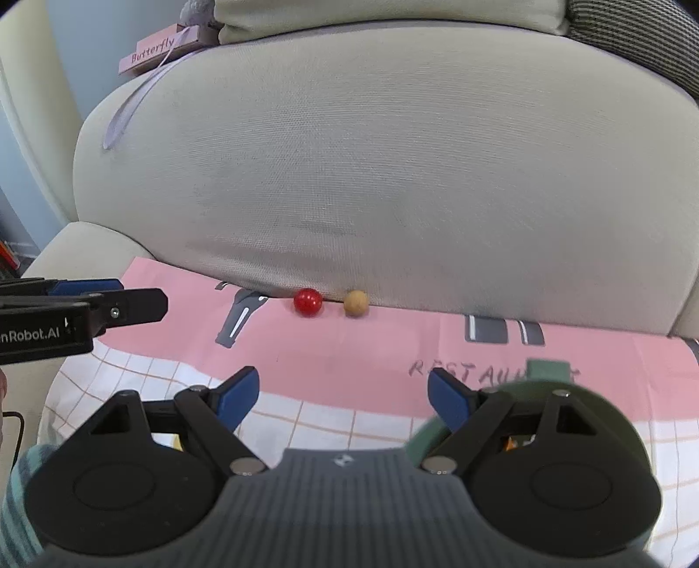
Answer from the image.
What's the distance to the spot at (412, 220) from the camera position? Use inches.
11.5
Not the pixel distance, the real one: how far is the spot at (412, 220) from the spot at (437, 51)? Use inches.
6.6
Measure the spot at (318, 321) to the spot at (426, 185), straight line. Use inches.
6.9
What's the spatial distance between the spot at (368, 186) and the spot at (310, 137)? Use inches.
2.8
depth from camera for the spot at (310, 137)
Use inches.
10.9
please estimate depth for the spot at (368, 186)
Use inches.
11.3
What's the depth to the spot at (318, 321)? Use inches.
13.5
